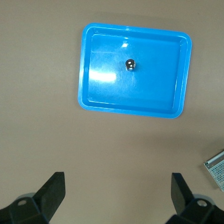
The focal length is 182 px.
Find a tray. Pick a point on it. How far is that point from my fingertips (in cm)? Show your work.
Where the fingertips would meet: at (118, 182), depth: about 16.4 cm
Tray: at (104, 88), depth: about 59.0 cm
Forward = object depth - fingertip depth = 59.0 - 16.4 = 42.6 cm
Right of the fingertips: about -7.0 cm
Down from the fingertips: about -14.5 cm
Total distance = sqrt(forward^2 + right^2 + down^2) = sqrt(42.6^2 + (-7.0)^2 + (-14.5)^2) = 45.5 cm
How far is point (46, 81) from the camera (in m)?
0.586
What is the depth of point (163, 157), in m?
0.625
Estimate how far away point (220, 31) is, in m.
0.570
